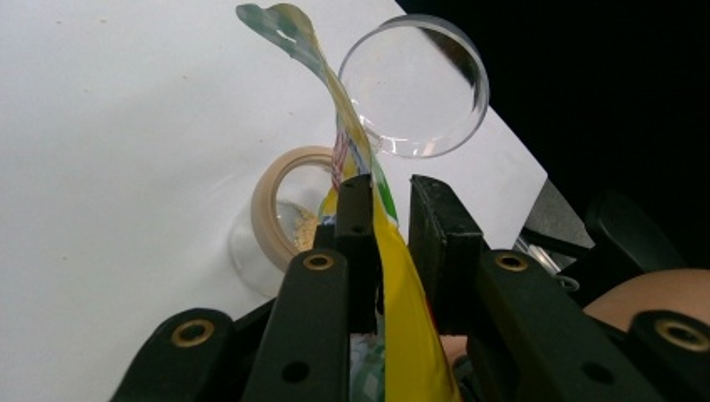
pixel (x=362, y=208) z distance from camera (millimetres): 95
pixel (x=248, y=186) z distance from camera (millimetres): 288
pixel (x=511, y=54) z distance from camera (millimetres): 756
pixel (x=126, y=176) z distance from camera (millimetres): 249
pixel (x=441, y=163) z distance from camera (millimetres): 397
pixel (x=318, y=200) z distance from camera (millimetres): 313
